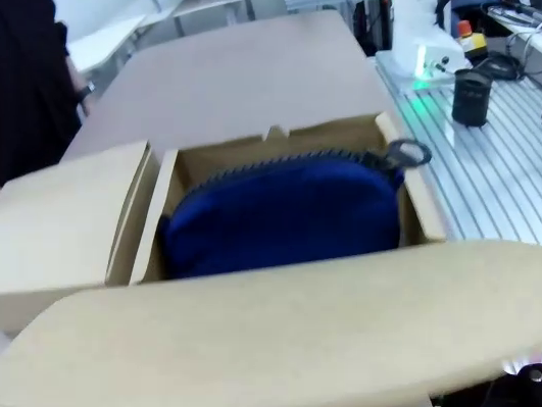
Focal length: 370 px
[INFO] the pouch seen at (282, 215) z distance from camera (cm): 29.8
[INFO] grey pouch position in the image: not visible
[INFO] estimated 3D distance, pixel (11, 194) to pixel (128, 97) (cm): 40.8
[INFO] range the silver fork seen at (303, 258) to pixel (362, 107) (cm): no silver fork in this image
